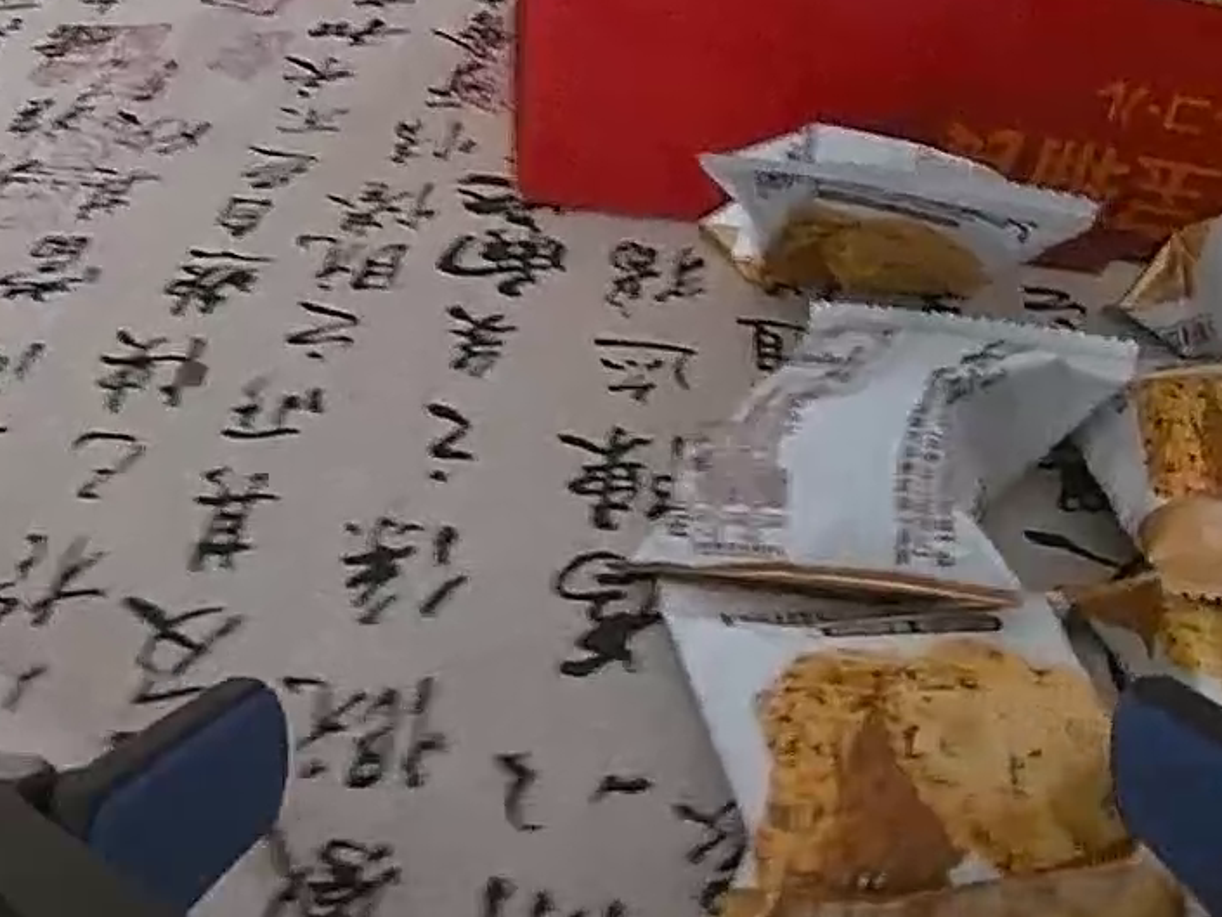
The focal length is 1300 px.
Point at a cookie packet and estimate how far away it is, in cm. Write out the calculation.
Position in the image: (827, 208)
Edge pixels: (729, 201), (1088, 230)
Size in the image = √((1088 - 729)² + (230 - 201)²) = 360 px
True size ≈ 6.3 cm
Depth = focal length × true size / size in the image = 1300 × 6.3 / 360 = 22.8 cm
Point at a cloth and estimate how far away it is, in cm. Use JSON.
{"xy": [56, 326], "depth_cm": 22.7}
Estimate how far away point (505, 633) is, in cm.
18.7
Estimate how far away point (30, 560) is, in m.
0.184
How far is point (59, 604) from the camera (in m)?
0.179
